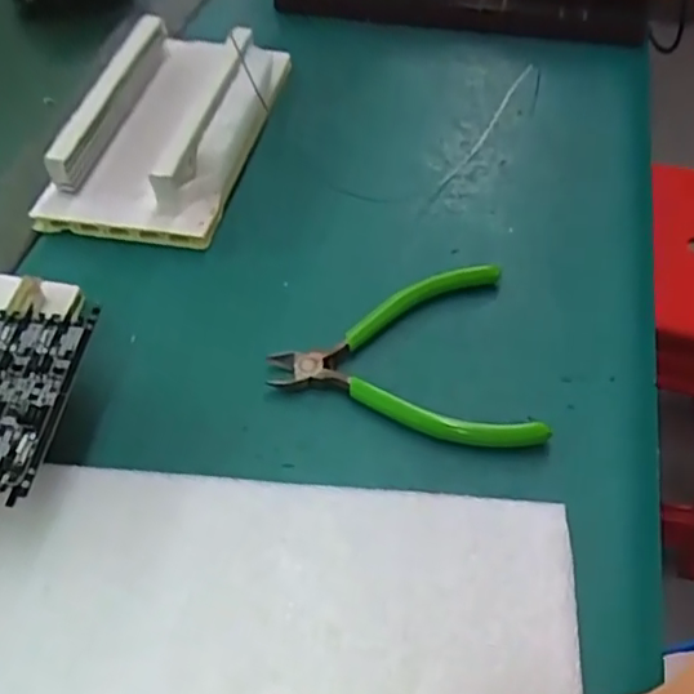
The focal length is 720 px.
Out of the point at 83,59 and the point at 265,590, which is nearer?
the point at 265,590

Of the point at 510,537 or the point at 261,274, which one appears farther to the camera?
the point at 261,274

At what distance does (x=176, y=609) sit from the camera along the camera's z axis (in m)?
0.24

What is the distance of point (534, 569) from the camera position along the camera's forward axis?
0.25m

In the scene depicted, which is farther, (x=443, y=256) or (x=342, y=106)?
(x=342, y=106)

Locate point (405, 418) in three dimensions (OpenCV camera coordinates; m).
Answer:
(0.024, 0.030, 0.295)

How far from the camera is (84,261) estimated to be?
369mm

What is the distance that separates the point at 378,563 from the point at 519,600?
0.05 meters

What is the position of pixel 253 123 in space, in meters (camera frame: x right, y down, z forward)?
(-0.051, -0.121, 0.396)

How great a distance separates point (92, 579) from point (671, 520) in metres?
0.83

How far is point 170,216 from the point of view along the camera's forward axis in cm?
36.7

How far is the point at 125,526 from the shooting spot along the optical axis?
26.3 cm

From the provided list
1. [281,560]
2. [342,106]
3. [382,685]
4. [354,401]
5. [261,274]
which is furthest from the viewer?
[342,106]

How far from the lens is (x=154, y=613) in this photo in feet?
0.80

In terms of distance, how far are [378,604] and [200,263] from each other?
19.7cm

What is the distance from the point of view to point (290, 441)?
11.80 inches

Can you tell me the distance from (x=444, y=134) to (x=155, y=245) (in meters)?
0.18

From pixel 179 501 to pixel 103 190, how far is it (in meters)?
0.19

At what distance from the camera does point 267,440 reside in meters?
0.30

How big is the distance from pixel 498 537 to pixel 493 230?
0.17m

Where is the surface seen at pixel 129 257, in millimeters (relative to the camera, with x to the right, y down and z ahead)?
(-110, -45, 369)

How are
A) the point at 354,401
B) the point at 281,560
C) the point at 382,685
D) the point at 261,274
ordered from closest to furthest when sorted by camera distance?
the point at 382,685 < the point at 281,560 < the point at 354,401 < the point at 261,274

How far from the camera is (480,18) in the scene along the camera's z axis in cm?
49.8
